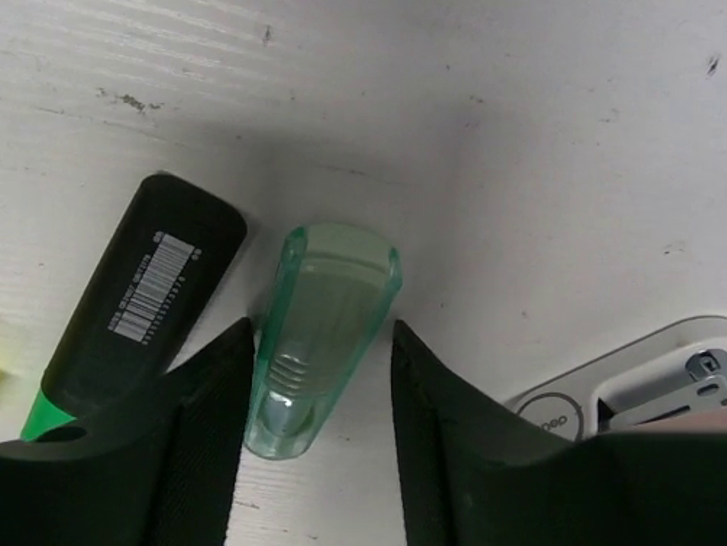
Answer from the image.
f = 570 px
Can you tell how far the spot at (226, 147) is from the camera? approx. 11.6 centimeters
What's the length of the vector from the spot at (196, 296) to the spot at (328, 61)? approx. 5.9 centimeters
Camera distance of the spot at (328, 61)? approx. 10.5 centimeters
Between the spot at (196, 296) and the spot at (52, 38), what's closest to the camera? the spot at (52, 38)
